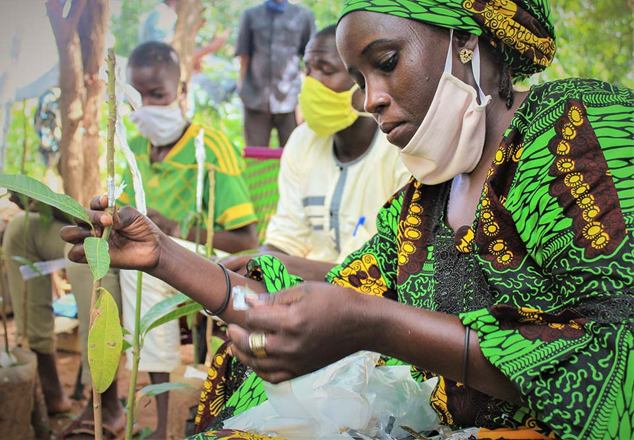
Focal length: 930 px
Input: Looking at this picture, how long is the black beaded bracelet at [465, 355]?
Output: 0.2 feet.
Input: Say the depth of the black beaded bracelet at [465, 355].
Output: 3.6 feet.
Input: hey which is further back, the white face mask under chin at [450, 129] or the yellow cloth face mask at [326, 108]
Output: The yellow cloth face mask.
